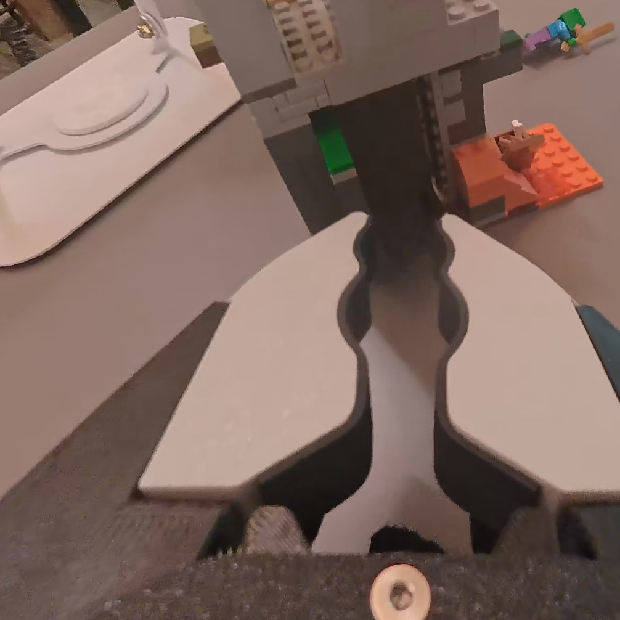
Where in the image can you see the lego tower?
(330, 23)

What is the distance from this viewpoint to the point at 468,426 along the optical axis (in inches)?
2.76

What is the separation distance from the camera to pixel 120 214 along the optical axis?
0.293 metres

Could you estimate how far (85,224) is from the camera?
29.8cm

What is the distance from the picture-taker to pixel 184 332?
3.67 inches

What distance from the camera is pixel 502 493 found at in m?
0.066

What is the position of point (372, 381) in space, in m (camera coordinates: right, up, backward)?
(0.026, -0.026, -0.188)

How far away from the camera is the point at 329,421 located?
7.4 centimetres

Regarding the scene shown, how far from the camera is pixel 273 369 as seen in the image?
84 mm

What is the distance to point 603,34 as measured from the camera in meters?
0.251

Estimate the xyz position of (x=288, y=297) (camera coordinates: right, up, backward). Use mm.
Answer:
(-3, 3, -98)
